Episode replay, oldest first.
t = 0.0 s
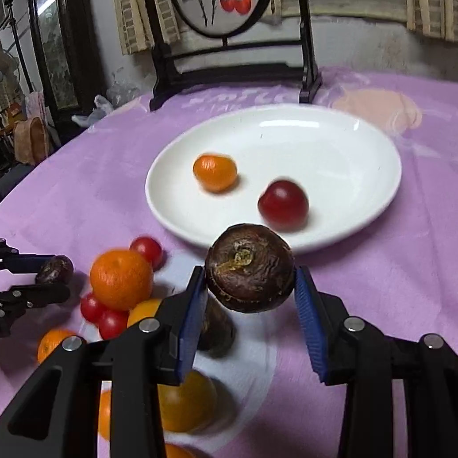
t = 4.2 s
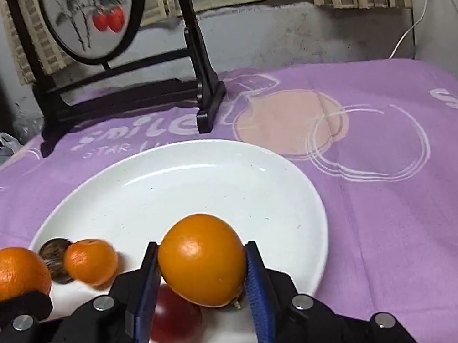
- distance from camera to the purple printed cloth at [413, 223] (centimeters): 17.1
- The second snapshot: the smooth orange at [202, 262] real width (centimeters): 3.4
